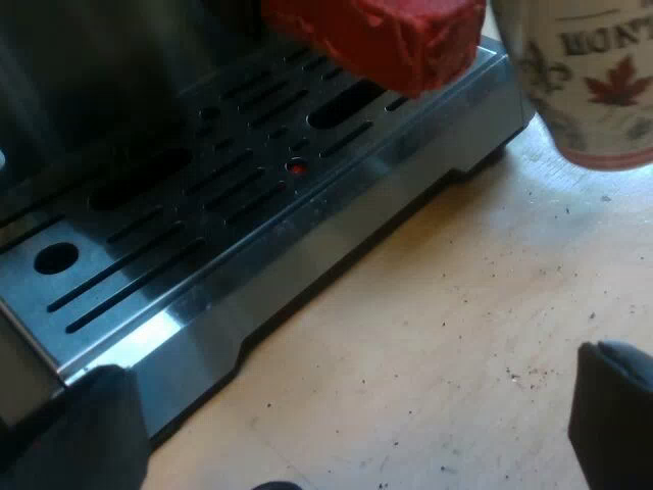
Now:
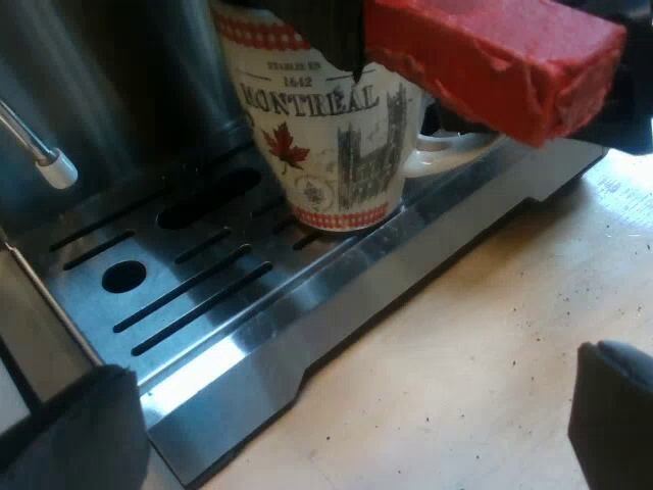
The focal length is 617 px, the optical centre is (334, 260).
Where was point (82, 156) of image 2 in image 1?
[7, 139]
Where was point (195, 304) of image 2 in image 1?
[129, 280]
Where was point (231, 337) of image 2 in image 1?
[166, 310]
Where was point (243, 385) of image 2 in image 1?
[180, 356]
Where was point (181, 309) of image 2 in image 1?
[115, 286]
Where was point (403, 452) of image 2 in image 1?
[341, 413]
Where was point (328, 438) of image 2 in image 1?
[269, 405]
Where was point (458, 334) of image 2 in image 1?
[392, 300]
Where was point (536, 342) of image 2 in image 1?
[463, 303]
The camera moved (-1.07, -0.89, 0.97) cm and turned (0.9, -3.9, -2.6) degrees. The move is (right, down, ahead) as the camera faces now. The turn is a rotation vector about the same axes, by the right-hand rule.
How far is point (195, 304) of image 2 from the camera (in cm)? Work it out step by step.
Same point in image 1: (129, 280)
Lens distortion: small
Without the rotation = (129, 280) rotated by (-0.9, 3.9, 2.6) degrees = (174, 281)
Shift in y = 281 - 304 = -23 px
Pixels from centre = 281 - 260 = 21 px
Depth = (focal length * move down - pixels from centre * move ahead) / shift = (617 * (-0.89) - 21 * 0.97) / (-23) = (-549.13 - 20.37) / (-23) = -569.5 / (-23) = 24.8 cm
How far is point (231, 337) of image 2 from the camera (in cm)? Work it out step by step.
Same point in image 1: (166, 310)
Lens distortion: small
Without the rotation = (166, 310) rotated by (-0.9, 3.9, 2.6) degrees = (208, 312)
Shift in y = 312 - 337 = -25 px
Pixels from centre = 312 - 260 = 52 px
Depth = (focal length * move down - pixels from centre * move ahead) / shift = (617 * (-0.89) - 52 * 0.97) / (-25) = (-549.13 - 50.44) / (-25) = -599.57 / (-25) = 24.0 cm
